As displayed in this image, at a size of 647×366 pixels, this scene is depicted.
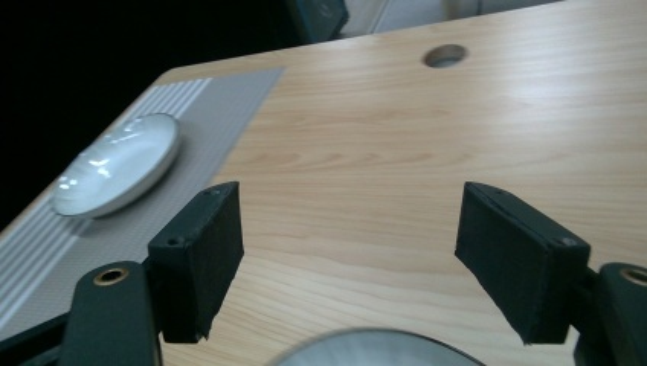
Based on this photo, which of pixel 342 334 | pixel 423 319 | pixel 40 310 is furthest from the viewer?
pixel 40 310

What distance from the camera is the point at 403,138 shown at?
0.313 metres

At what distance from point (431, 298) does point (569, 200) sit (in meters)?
0.115

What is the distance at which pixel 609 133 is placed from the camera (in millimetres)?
242

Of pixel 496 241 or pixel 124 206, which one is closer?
pixel 496 241

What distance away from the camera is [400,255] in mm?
238

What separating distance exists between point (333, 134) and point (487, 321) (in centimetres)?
22.5

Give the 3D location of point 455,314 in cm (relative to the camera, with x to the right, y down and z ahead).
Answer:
(8.1, 8.0, 20.0)

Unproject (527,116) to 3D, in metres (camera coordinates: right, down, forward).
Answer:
(0.173, -0.057, 0.278)

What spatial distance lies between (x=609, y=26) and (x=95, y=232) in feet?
1.930

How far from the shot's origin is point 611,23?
1.028 feet

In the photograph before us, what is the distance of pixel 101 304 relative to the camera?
5.7 cm

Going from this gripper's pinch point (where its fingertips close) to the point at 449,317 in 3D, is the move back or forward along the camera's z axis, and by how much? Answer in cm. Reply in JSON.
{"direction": "forward", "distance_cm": 8.9}

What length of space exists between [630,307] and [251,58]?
59.4cm

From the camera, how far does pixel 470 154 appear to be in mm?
273

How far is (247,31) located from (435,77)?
1.026 meters

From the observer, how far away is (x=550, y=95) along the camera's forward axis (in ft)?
0.931

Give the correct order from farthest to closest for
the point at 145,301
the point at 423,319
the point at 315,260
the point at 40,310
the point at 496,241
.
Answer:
the point at 40,310 → the point at 315,260 → the point at 423,319 → the point at 496,241 → the point at 145,301

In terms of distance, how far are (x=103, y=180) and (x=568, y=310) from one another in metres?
0.532

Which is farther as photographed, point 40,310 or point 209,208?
point 40,310

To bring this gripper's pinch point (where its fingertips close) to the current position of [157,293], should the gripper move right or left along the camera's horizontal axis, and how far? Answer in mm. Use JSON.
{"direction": "left", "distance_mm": 43}

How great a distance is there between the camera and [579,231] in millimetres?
207

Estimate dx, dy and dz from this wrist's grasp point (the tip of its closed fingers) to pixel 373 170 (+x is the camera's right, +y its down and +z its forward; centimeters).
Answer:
(3.7, -2.1, 18.8)

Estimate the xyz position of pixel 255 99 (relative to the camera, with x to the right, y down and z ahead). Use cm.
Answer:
(-9.3, -11.8, 46.4)

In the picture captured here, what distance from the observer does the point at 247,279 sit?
27.1 cm

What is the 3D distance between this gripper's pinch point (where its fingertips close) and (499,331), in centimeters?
14.1
